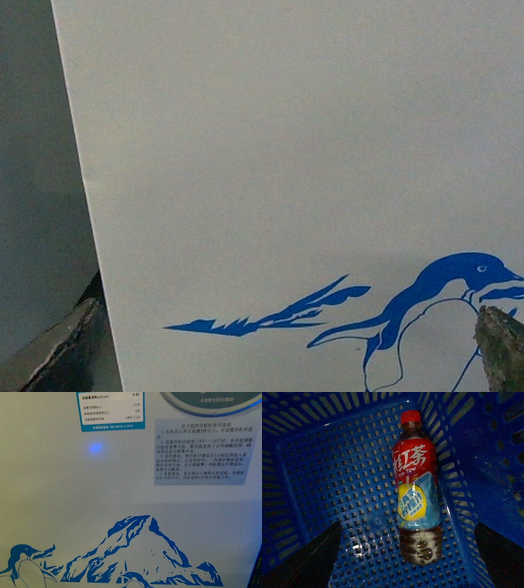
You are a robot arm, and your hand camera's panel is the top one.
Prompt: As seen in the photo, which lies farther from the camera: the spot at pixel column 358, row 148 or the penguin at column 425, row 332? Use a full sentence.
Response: For the spot at pixel column 358, row 148 versus the penguin at column 425, row 332, the deeper object is the penguin at column 425, row 332.

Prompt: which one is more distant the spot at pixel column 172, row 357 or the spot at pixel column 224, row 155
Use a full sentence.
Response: Between the spot at pixel column 172, row 357 and the spot at pixel column 224, row 155, the object deeper in the scene is the spot at pixel column 172, row 357.

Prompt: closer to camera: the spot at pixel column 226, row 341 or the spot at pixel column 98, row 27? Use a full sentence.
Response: Between the spot at pixel column 226, row 341 and the spot at pixel column 98, row 27, the lens is nearest to the spot at pixel column 98, row 27.

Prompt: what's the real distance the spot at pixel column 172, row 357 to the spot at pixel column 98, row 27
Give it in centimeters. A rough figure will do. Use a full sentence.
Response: The estimated distance from the spot at pixel column 98, row 27 to the spot at pixel column 172, row 357 is 18 cm.

